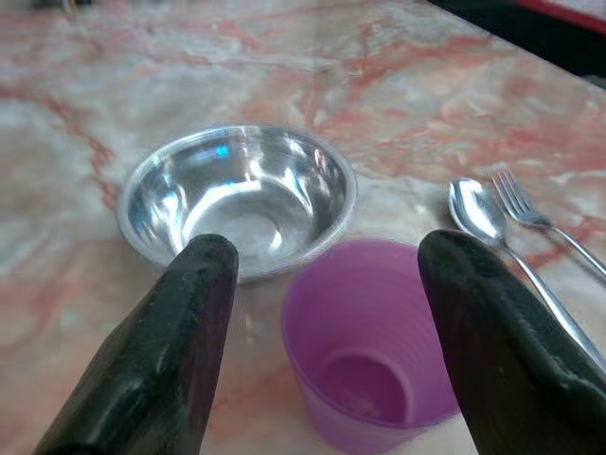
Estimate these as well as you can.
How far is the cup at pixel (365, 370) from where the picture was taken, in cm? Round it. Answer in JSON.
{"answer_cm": 20}
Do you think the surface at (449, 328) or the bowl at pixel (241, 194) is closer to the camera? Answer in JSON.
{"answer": "surface at (449, 328)"}
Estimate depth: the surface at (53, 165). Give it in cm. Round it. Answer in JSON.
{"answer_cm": 34}
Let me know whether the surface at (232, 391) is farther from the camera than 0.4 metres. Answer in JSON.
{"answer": false}
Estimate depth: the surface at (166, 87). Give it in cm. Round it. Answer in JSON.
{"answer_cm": 45}
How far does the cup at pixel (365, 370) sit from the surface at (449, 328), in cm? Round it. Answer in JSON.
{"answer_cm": 13}
